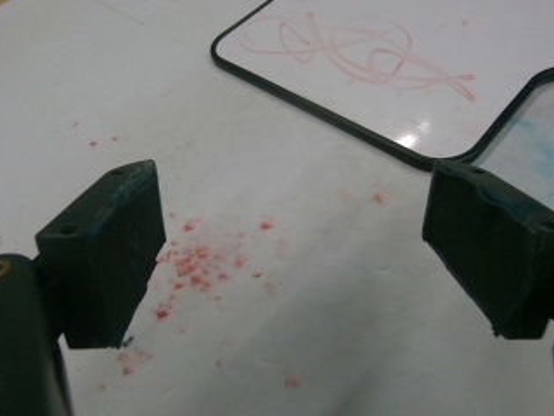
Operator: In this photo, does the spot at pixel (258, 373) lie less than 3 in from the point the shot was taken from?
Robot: No
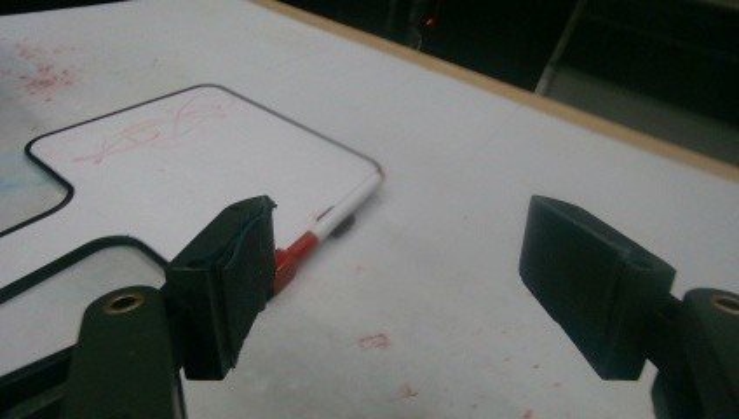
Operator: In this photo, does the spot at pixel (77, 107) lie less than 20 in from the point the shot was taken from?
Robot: Yes
